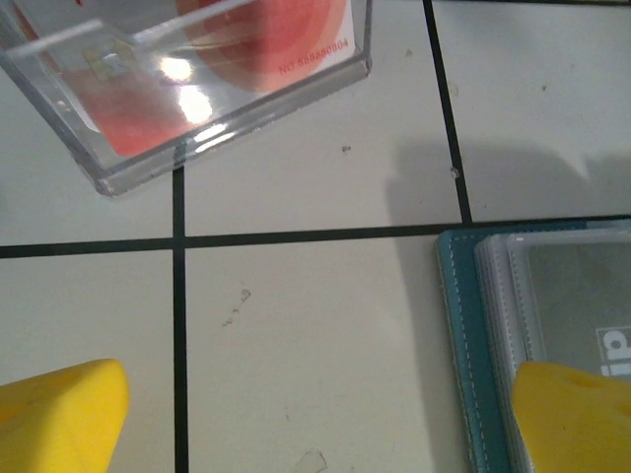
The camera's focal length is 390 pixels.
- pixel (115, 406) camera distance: 4 inches
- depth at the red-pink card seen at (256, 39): 5 inches
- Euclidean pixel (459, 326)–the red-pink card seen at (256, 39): 4 inches
